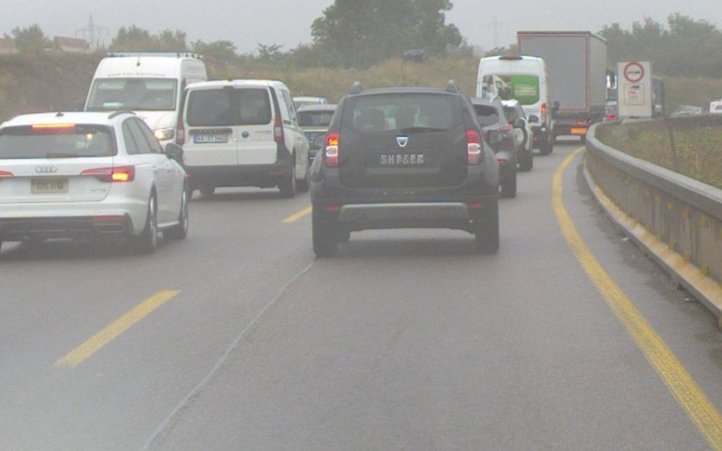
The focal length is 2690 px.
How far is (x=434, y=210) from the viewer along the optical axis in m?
25.0

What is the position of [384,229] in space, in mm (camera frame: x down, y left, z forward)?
(40, -222, 25273)

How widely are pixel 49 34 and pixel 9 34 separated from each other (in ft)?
1.32

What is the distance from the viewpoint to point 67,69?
2520cm

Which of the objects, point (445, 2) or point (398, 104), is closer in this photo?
point (398, 104)

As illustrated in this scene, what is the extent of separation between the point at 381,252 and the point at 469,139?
1.33 m

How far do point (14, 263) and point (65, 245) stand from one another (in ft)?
1.67

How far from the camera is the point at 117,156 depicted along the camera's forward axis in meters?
25.3

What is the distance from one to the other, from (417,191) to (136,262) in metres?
2.73

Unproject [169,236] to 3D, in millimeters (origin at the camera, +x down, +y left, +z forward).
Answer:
(97, 1834, 25900)

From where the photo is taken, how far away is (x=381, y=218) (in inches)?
991

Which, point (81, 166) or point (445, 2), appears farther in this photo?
point (445, 2)

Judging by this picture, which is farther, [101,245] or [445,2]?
[445,2]

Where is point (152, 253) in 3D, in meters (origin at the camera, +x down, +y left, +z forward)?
(0.26, 1.95, 25.36)

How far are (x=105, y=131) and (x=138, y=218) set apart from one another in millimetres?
868

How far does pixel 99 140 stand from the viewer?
25352 millimetres

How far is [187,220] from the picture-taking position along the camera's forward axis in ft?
89.5

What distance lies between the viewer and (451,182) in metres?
25.0

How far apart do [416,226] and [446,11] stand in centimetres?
578

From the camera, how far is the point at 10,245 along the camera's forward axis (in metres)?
25.3

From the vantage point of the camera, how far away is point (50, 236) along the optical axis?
83.1 feet
